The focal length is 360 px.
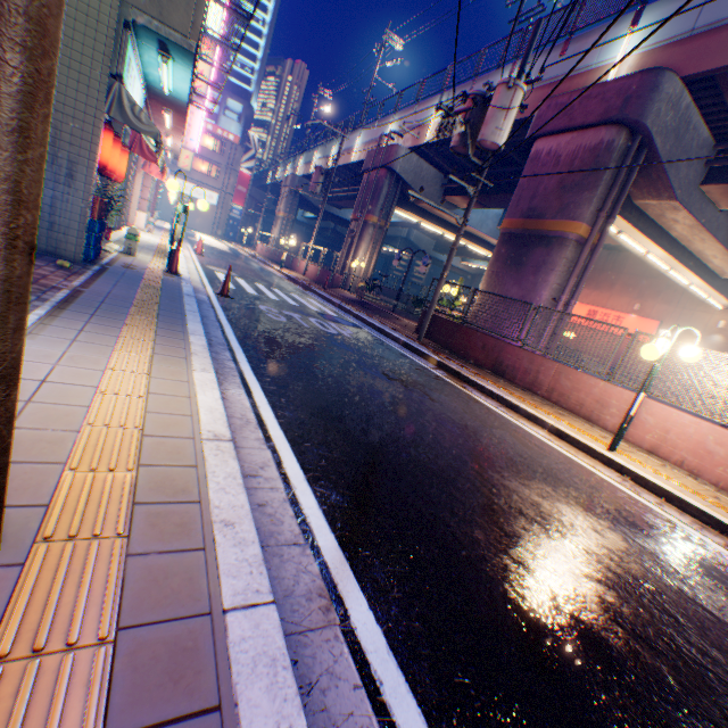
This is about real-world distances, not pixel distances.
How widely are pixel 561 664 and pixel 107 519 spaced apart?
2.58m

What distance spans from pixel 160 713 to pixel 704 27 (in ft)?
54.2

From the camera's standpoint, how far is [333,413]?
4.51 m

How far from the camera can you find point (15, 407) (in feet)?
4.21

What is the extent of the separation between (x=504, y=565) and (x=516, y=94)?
39.3ft

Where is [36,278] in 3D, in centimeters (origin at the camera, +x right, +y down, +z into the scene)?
(-460, -121, 512)

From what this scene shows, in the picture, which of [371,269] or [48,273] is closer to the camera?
[48,273]

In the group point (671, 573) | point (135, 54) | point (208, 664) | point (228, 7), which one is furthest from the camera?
point (228, 7)

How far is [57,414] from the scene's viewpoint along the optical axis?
2383mm

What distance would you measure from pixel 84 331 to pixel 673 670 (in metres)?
5.63

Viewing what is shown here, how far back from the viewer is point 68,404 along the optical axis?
253 centimetres

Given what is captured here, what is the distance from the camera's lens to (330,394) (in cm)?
514

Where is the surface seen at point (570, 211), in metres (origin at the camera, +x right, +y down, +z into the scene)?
(6.45, -4.78, 11.38)

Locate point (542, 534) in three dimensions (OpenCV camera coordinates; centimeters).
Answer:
(166, 159, 340)

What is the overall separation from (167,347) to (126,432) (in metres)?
1.97

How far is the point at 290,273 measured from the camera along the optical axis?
2516 cm

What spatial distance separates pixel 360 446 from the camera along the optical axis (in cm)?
389

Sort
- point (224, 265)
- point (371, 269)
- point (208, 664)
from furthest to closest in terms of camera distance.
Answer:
point (371, 269)
point (224, 265)
point (208, 664)

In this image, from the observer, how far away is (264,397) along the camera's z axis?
4277 millimetres

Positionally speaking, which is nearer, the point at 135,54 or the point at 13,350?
the point at 13,350

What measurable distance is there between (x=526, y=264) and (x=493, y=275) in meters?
1.36

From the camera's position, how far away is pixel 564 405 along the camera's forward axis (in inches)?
350

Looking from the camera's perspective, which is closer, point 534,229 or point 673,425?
point 673,425
